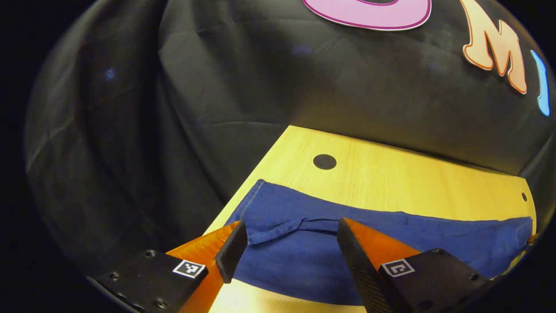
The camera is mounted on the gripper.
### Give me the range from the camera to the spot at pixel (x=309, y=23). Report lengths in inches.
about 10.9in

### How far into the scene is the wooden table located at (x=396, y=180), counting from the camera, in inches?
about 13.2in

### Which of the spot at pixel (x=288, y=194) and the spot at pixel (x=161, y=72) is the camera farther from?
the spot at pixel (x=161, y=72)

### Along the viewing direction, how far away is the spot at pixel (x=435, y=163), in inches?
about 13.9in

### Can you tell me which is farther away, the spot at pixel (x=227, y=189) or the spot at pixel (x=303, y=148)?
the spot at pixel (x=227, y=189)

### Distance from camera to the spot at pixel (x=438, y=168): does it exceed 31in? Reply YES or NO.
NO

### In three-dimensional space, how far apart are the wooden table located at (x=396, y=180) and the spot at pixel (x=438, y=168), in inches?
about 6.2in

